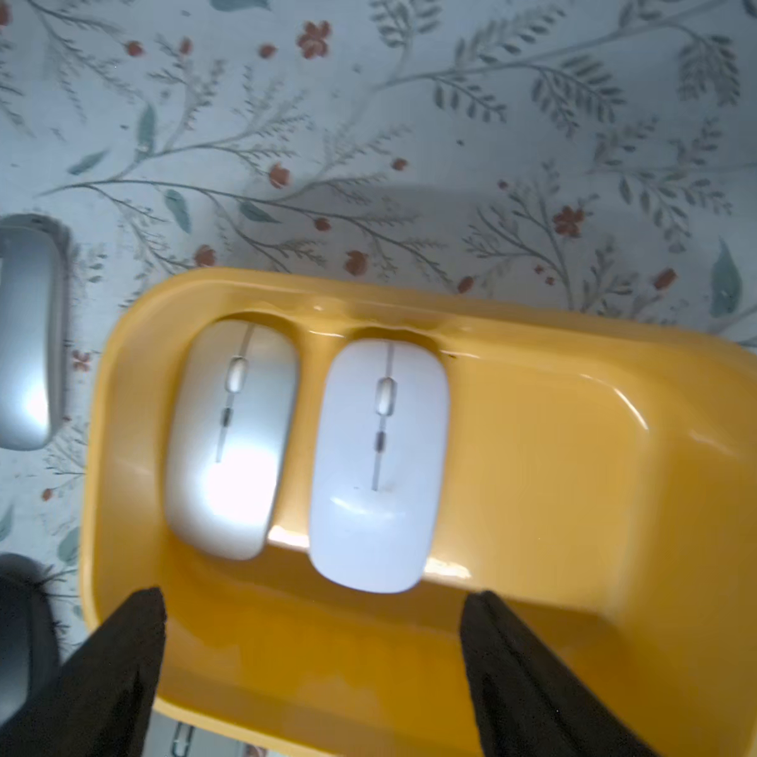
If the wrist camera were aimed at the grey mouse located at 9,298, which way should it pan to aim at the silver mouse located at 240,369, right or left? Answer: Right
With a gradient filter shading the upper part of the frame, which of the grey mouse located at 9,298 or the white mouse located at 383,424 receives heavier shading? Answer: The grey mouse
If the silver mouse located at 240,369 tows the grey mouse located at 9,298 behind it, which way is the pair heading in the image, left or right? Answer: Right
